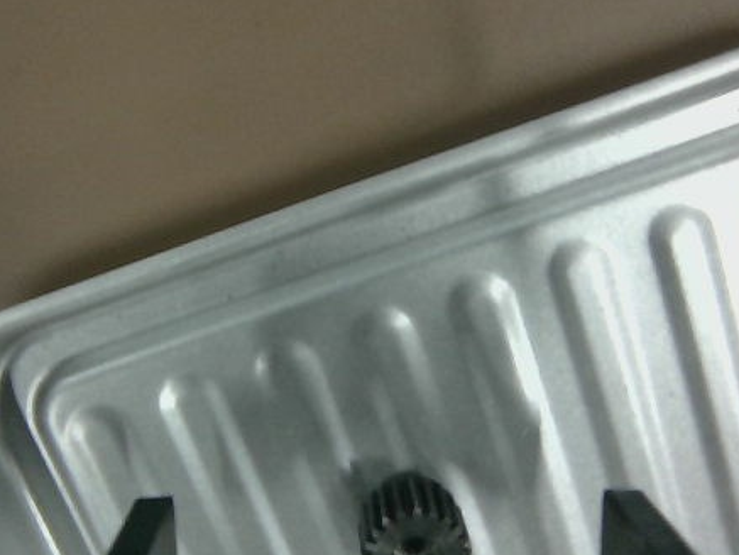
Please estimate the fingertips' distance from the gear. Measure in centimetres. Number only.
Answer:
0.9
